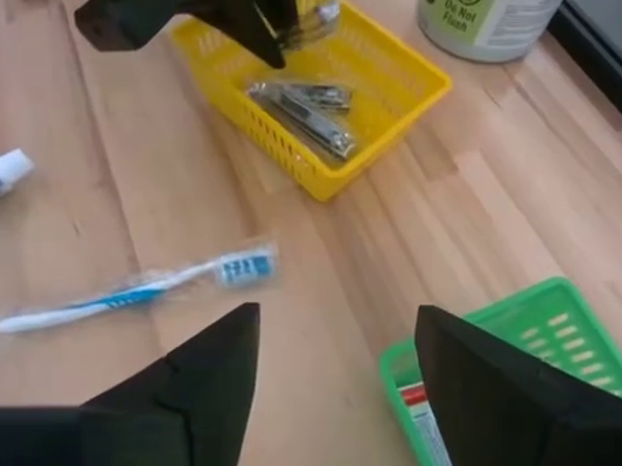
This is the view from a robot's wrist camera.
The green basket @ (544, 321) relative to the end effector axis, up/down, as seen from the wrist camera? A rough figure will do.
Go 0.07 metres down.

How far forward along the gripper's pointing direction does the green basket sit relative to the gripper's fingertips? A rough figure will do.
Approx. 0.11 metres.

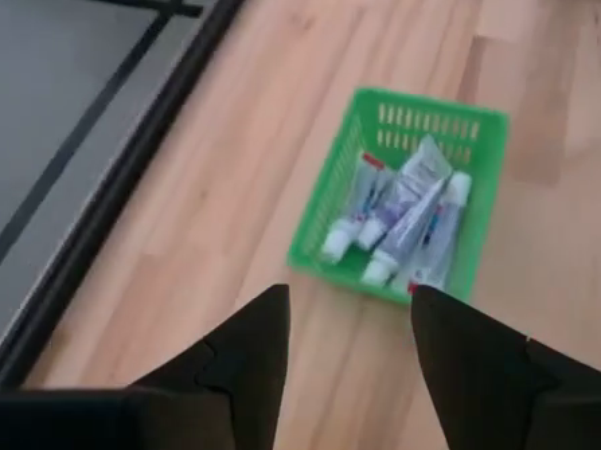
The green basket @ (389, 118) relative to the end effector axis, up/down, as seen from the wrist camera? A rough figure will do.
Go 0.02 metres up.

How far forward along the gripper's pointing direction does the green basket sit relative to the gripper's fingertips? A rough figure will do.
Approx. 0.26 metres.

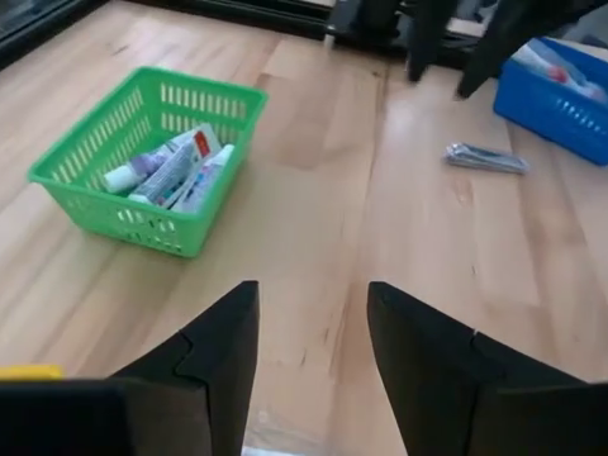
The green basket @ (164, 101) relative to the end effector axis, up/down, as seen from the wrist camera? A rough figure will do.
Go 0.04 metres up.

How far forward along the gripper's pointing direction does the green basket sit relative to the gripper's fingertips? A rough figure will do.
Approx. 0.27 metres.

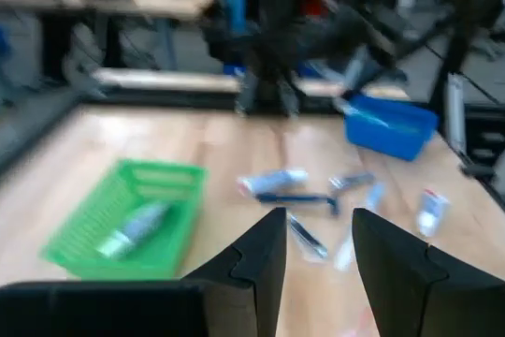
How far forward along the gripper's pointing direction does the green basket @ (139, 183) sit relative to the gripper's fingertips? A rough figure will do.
Approx. 0.26 metres.

